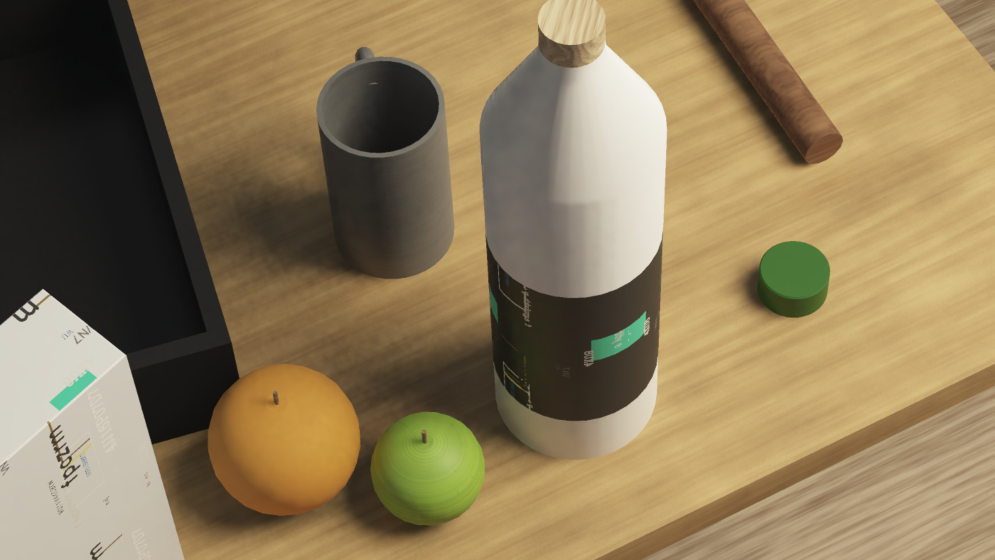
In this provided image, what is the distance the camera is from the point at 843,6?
1515 mm

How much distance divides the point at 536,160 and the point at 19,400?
0.259 metres

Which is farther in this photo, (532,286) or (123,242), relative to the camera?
(123,242)

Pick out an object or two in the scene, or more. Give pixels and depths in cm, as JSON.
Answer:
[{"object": "mug", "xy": [388, 189], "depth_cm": 134.2}]

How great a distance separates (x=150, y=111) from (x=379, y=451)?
243 mm

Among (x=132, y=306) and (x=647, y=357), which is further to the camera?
(x=132, y=306)

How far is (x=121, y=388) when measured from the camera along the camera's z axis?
1.164m

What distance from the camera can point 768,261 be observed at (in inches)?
54.57

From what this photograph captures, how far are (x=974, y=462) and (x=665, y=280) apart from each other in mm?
854

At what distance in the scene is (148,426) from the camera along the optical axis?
134.0cm

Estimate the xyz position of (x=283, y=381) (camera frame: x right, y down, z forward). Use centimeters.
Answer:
(-11.0, 5.2, 129.1)

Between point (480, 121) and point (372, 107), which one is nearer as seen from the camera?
point (480, 121)

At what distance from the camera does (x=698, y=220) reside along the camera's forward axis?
4.685 feet

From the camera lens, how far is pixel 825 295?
1.388 meters

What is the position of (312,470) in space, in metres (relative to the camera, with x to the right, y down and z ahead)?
(-0.095, 0.097, 1.279)

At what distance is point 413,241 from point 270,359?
102 millimetres

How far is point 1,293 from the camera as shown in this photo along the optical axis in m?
1.411

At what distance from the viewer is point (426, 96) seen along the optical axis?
1.365m
